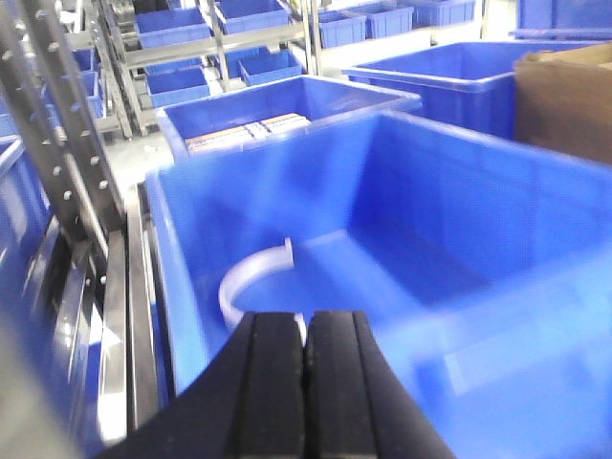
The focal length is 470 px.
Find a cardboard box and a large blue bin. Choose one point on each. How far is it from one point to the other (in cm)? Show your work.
Cardboard box: pixel (564, 86), depth ≈ 62.3 cm
Large blue bin: pixel (316, 98), depth ≈ 101.6 cm
Offset in the image plane ≈ 31.6 cm
Depth offset = 101.6 - 62.3 = 39.3 cm
Total distance = √(offset in the image plane² + depth offset²) = √(31.6² + 39.3²) = 50.4 cm
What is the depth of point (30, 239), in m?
0.752
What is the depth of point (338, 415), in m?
0.074
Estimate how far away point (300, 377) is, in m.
0.087
